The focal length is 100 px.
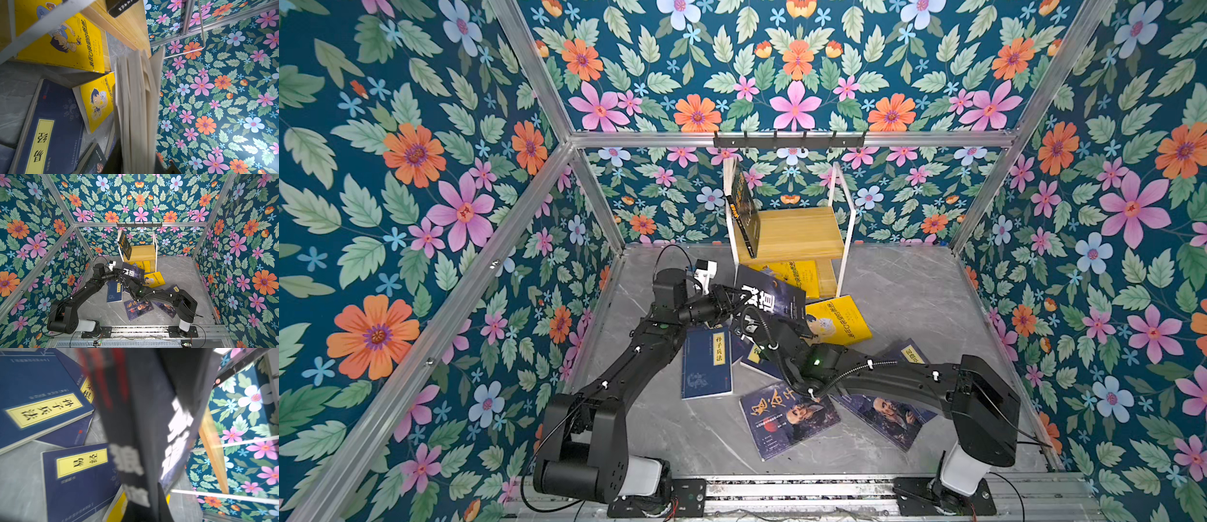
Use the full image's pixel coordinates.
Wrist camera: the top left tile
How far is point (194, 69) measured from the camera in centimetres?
70.3

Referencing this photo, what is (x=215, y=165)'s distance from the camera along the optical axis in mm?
658

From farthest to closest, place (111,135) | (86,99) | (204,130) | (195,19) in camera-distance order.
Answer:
(204,130), (195,19), (111,135), (86,99)

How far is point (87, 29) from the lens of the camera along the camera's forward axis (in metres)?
0.289

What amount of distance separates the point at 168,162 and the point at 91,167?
2.388 ft

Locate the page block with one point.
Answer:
[136, 105]

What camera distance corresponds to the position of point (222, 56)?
0.642 m

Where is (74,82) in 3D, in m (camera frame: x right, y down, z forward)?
(-0.174, -0.016, 0.283)

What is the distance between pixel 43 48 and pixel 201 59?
2.713 ft

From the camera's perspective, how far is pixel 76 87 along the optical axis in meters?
0.257

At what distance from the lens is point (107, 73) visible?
0.418m

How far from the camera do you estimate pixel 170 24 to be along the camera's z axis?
2.019 feet

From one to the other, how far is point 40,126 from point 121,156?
205 mm

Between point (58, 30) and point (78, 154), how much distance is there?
28.7 cm

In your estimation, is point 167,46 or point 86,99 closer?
point 86,99

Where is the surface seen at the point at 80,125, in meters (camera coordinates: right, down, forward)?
(-0.150, 0.100, 0.277)

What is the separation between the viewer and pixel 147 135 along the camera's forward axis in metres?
0.066

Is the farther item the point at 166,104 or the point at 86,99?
the point at 166,104
